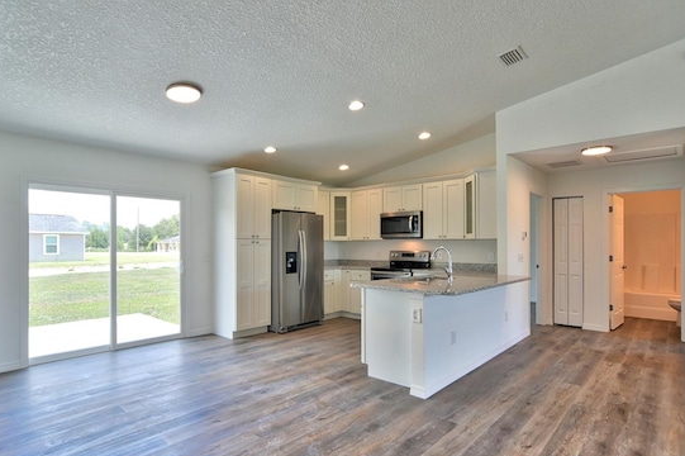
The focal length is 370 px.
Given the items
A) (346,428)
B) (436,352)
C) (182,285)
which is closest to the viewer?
(346,428)

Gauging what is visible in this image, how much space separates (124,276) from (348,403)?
3.41 m

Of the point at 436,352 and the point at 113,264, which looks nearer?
the point at 436,352

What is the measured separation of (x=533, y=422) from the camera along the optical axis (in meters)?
2.73

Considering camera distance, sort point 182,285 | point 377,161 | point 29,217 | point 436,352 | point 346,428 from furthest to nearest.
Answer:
point 377,161 → point 182,285 → point 29,217 → point 436,352 → point 346,428

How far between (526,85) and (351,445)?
3.99 meters

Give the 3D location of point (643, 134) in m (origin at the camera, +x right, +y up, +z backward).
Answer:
(3.09, 0.95, -3.94)

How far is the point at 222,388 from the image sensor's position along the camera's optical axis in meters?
3.33

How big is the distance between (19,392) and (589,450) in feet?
14.9

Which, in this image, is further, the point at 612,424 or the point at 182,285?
the point at 182,285

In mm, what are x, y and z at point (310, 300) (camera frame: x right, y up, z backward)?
(-512, -1170, -5890)

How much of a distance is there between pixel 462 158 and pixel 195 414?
5228 millimetres

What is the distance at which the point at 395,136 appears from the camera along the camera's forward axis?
5.27 meters

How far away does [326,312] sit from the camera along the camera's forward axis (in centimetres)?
651

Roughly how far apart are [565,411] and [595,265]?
3513mm

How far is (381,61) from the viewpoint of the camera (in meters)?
3.33

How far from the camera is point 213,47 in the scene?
2787 millimetres

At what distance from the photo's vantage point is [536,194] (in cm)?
572

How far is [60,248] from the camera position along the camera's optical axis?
4176 millimetres

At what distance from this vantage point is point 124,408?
2.89 m

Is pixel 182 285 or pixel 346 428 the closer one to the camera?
pixel 346 428

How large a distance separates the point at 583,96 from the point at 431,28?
7.75ft

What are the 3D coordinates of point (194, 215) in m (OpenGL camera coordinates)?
(-2.16, 0.17, -5.33)
